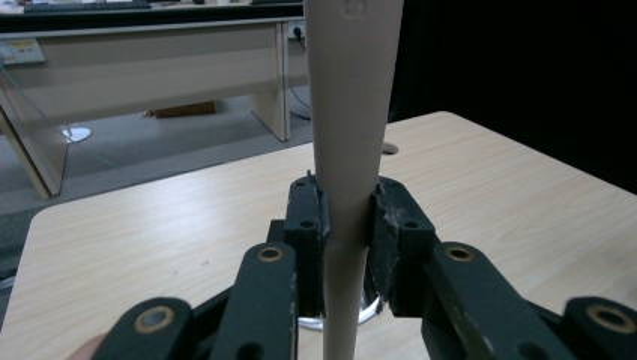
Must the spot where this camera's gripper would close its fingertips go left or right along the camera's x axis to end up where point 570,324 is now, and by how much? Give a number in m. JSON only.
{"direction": "right", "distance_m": 0.036}

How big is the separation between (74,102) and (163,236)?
1426 millimetres

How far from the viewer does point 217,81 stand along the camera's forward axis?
5.627 feet

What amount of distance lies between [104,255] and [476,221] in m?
0.482

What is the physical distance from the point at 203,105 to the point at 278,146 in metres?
0.770

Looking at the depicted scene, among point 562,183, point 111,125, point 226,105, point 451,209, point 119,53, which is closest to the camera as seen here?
point 451,209

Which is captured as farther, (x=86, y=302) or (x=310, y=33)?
(x=86, y=302)

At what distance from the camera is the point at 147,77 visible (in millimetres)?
1540

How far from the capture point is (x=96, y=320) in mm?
316

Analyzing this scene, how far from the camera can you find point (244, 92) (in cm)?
182.1

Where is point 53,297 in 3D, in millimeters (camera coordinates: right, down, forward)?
(-275, 122, 336)

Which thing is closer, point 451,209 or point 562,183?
point 451,209

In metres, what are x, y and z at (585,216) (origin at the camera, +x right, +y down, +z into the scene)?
(0.387, 0.053, 0.469)

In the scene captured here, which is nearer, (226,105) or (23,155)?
(23,155)

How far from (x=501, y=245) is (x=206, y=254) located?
0.369 meters

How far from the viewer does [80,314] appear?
321 millimetres

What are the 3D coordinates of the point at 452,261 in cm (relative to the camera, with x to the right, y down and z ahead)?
(2.9, 1.7, 6.9)

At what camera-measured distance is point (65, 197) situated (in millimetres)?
1575

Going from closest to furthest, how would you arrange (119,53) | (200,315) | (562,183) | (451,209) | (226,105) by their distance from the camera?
(200,315) → (451,209) → (562,183) → (119,53) → (226,105)

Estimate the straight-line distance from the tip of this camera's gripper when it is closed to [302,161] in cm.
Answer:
47.3

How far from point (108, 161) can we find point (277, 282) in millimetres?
2153

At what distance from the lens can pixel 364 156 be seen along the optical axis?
8.7cm

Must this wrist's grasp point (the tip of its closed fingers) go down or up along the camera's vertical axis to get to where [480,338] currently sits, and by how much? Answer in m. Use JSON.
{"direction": "down", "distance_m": 0.018}

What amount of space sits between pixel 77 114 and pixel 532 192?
175.8cm

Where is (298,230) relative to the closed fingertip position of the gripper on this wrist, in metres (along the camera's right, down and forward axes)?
(-0.014, 0.004, -0.037)

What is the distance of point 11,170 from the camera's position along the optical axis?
1.734 meters

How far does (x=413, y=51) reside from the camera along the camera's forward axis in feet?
4.695
